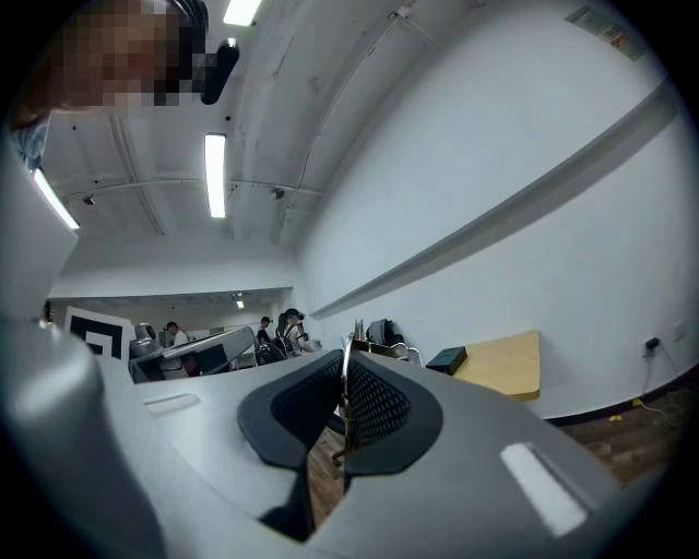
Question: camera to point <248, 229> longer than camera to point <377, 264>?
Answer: yes

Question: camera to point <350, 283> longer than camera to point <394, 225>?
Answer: yes

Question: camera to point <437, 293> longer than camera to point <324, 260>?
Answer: no

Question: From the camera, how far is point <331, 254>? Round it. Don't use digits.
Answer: two hundred thirty-five centimetres

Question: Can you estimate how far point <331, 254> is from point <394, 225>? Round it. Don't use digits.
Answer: one hundred seventeen centimetres

